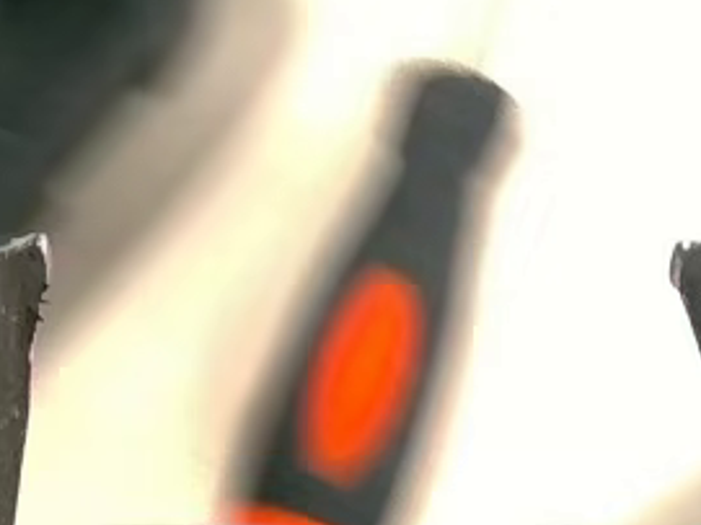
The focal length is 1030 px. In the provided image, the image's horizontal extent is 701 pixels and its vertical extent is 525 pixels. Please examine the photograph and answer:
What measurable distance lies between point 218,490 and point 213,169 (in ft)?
0.170

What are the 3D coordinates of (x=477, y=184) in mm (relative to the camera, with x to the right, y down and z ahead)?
(20, -13, 168)

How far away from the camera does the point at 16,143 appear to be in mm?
152

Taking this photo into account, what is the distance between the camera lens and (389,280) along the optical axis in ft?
0.518

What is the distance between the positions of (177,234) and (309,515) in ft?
0.168

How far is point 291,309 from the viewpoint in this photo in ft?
0.525

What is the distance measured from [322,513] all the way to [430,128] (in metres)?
0.066

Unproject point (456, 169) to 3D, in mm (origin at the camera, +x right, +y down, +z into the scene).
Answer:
(17, -15, 168)

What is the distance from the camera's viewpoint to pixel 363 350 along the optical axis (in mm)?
152

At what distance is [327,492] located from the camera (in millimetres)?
141

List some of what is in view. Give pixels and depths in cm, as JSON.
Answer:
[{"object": "black-and-orange handle", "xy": [371, 360], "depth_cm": 15.1}]

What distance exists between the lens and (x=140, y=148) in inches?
6.68

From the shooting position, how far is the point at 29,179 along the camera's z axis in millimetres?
150

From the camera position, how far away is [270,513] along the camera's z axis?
0.458ft

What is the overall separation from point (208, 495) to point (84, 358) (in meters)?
0.028
